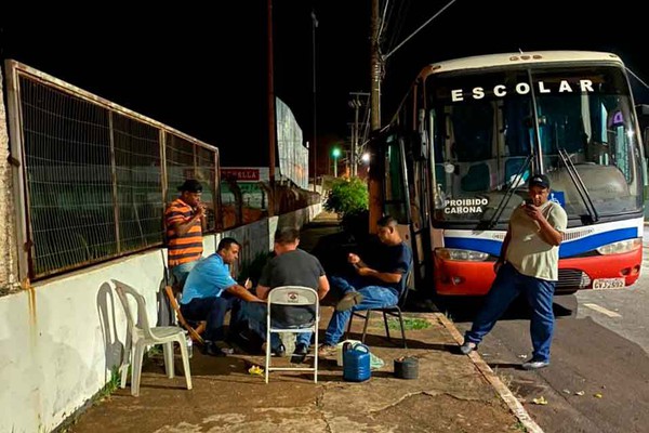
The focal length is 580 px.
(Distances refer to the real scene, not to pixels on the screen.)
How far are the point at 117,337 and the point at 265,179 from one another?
25806 mm

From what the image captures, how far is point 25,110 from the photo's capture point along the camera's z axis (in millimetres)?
3918

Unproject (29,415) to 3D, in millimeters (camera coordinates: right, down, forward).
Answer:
(-1778, 1197, 3500)

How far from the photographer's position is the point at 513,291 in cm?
568

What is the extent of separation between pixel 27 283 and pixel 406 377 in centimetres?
310

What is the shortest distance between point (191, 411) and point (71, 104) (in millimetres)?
2576

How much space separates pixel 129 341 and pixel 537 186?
13.1 feet

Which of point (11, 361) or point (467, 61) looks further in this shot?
point (467, 61)

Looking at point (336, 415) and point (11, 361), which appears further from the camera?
point (336, 415)

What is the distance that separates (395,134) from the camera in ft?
30.8

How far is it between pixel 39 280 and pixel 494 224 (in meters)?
4.93

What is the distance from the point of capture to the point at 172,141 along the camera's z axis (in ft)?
24.6

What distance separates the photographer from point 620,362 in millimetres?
5629

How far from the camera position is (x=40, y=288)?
3.67 metres

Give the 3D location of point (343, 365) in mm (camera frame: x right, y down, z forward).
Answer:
(166, 1304, 5086)

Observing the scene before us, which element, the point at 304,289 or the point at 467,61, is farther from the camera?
the point at 467,61

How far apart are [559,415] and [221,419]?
2.55m

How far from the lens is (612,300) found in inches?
334

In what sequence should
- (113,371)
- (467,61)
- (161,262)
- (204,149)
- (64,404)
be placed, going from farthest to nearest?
(204,149) → (467,61) → (161,262) → (113,371) → (64,404)

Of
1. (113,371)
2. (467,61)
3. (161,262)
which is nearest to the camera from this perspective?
(113,371)

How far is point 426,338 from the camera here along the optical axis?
6.46 metres

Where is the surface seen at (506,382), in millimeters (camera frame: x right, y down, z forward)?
(1599, 1456, 5090)

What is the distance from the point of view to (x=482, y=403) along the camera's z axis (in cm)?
454
